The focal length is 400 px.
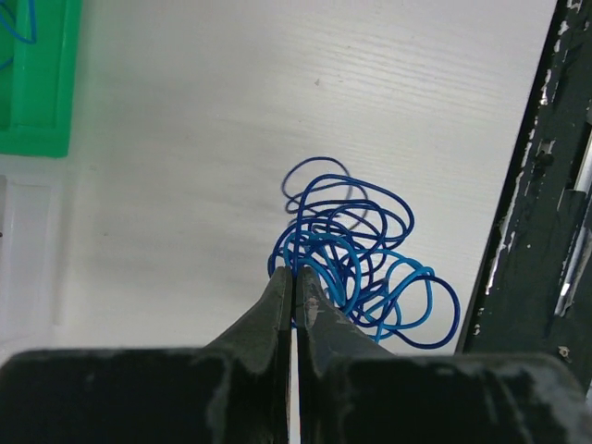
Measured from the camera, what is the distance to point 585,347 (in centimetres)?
32.0

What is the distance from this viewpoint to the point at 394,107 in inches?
10.70

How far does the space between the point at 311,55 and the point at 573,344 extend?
0.304 meters

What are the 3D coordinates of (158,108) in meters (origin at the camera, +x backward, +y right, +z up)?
(-0.255, -0.087, 0.072)

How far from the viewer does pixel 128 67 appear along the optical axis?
248 mm

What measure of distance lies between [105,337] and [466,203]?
0.273 meters

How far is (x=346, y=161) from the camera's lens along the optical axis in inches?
10.81

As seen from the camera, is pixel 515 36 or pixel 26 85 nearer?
pixel 26 85

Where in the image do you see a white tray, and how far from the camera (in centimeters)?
(27, 268), 22.5 centimeters

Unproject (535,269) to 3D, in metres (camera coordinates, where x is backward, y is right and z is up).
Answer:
(-0.305, 0.185, -0.037)

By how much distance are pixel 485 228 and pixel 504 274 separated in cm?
4.0

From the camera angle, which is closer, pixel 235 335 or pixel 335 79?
pixel 235 335

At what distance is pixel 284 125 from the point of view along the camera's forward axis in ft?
0.870

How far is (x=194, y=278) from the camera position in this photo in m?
0.277

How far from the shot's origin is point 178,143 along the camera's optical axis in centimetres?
26.0

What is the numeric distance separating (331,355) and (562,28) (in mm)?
315

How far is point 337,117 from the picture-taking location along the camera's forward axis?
0.880 feet

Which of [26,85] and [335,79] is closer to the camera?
[26,85]

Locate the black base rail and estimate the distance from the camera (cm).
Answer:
[540, 231], 30.0 cm
